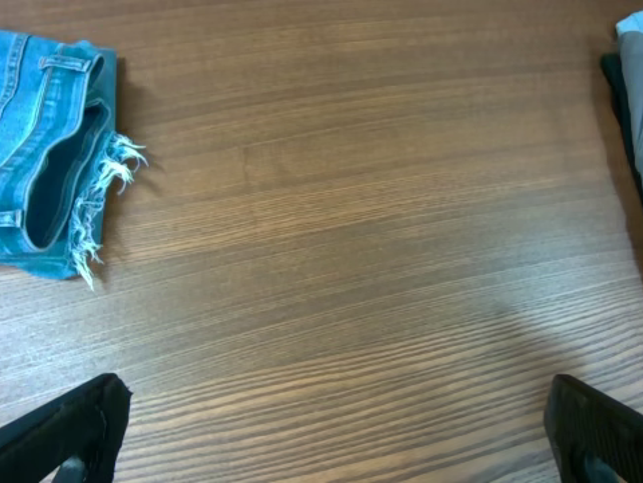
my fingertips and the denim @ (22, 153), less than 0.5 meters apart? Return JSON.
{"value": true}
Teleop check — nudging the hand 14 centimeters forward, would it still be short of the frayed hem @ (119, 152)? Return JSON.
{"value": true}
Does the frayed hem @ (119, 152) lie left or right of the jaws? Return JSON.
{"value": "left"}
